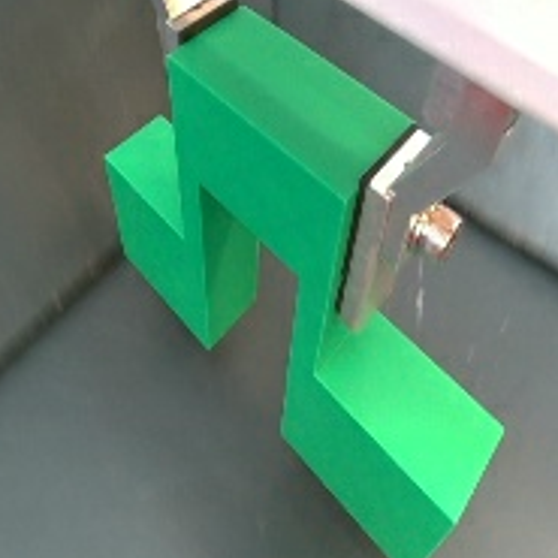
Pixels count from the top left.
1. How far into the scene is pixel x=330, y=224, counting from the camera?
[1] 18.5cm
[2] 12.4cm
[2]
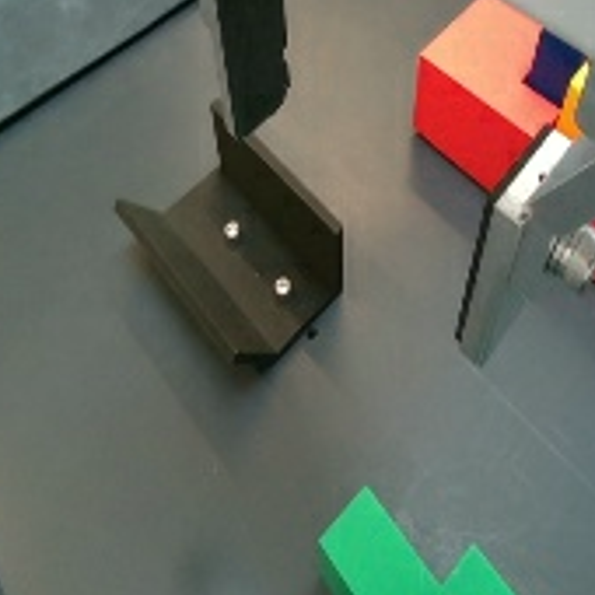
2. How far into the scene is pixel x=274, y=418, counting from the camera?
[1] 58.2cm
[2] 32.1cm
[2]
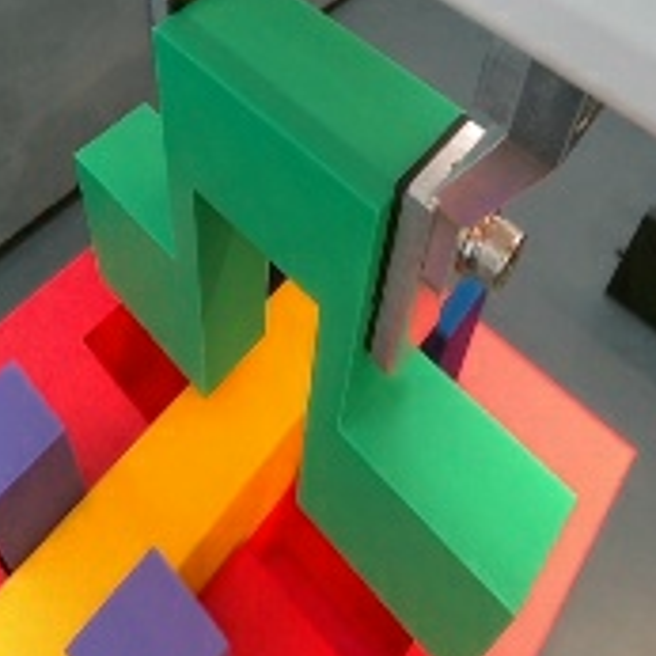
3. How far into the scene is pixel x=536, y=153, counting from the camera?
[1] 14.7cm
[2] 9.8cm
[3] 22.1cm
[2]
